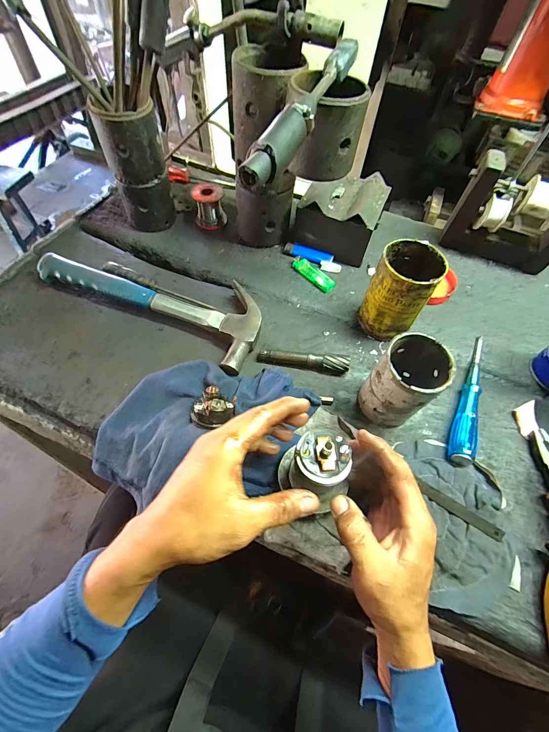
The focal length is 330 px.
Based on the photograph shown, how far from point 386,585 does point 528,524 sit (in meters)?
0.219

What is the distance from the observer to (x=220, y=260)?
0.535 metres

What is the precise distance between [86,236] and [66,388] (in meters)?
0.283

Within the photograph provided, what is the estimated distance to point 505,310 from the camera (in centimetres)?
51.1

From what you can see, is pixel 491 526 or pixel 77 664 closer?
pixel 77 664

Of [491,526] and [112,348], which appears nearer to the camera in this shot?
[491,526]

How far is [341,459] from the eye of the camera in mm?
283

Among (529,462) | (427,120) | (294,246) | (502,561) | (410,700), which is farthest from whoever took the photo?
(427,120)

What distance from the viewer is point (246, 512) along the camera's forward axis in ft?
0.789

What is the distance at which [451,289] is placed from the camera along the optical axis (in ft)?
1.677

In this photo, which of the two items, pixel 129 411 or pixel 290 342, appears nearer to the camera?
pixel 129 411

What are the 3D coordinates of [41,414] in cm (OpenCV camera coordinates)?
(-29.1, 6.0, 41.1)

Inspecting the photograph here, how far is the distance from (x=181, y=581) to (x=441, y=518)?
550 mm

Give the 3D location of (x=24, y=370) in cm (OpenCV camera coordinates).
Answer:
(-32.3, 0.6, 42.5)

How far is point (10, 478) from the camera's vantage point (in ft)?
3.794

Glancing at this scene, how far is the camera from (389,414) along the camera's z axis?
14.46 inches

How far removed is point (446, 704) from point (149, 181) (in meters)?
0.661

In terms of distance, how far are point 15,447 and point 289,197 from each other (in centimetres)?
132.3

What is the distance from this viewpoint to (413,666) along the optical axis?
0.244 m

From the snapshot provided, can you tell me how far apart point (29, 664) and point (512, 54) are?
3.417ft

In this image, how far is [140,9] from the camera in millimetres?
363

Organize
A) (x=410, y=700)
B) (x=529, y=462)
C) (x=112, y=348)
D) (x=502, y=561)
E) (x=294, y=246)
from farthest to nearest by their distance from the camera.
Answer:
(x=294, y=246) → (x=112, y=348) → (x=529, y=462) → (x=502, y=561) → (x=410, y=700)

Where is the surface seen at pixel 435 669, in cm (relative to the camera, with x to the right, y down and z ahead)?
(12.3, 23.3, 25.2)
